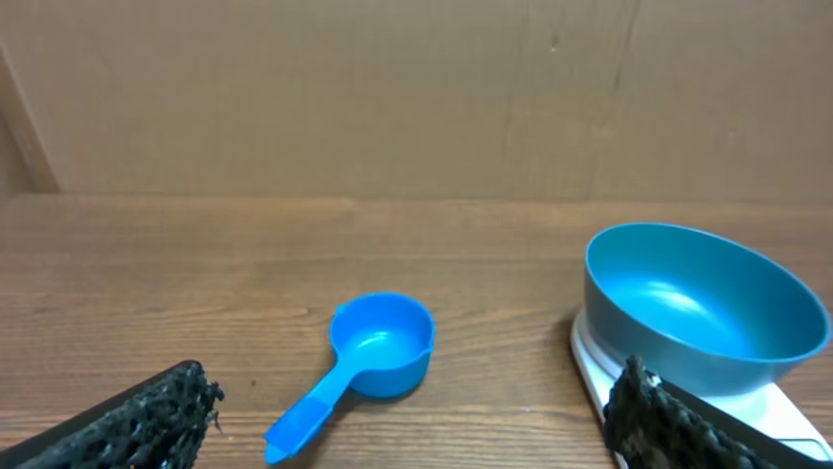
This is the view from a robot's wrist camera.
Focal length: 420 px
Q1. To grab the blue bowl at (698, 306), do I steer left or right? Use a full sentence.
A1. With respect to the fingers, the blue bowl at (698, 306) is located on the right.

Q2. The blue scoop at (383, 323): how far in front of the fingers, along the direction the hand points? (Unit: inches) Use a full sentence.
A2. Depth-wise, along the approach, the blue scoop at (383, 323) lies in front of the fingers by 9.6 in.

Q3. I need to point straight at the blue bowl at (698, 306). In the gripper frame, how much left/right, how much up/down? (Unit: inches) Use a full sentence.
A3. The alignment correction needed for the blue bowl at (698, 306) in the gripper's frame is 10.2 in right and 6.2 in down.

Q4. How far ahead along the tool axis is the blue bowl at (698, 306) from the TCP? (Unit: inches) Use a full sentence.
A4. Ignoring sideways offset, the blue bowl at (698, 306) is ahead of the fingertips along the approach axis by 9.9 in.

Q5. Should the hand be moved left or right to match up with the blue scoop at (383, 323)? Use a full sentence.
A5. For alignment with the blue scoop at (383, 323), the direction of travel is left.

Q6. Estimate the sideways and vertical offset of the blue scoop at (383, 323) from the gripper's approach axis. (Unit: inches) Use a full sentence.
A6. In the gripper's frame, pointing the fingers straight at the blue scoop at (383, 323) calls for a shift of 1.3 in left and 6.8 in down.

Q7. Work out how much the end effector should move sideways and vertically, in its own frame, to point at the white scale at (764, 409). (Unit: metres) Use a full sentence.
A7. To center the white scale at (764, 409) on the tool axis, the gripper moves 0.266 m right and 0.189 m down.

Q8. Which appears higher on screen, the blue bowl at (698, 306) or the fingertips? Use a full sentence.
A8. In the photo, the blue bowl at (698, 306) appears higher than the fingertips.

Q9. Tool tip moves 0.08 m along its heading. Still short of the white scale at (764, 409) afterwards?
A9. yes

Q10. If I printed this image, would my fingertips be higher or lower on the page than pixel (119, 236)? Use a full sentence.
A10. The fingertips are lower in the image.

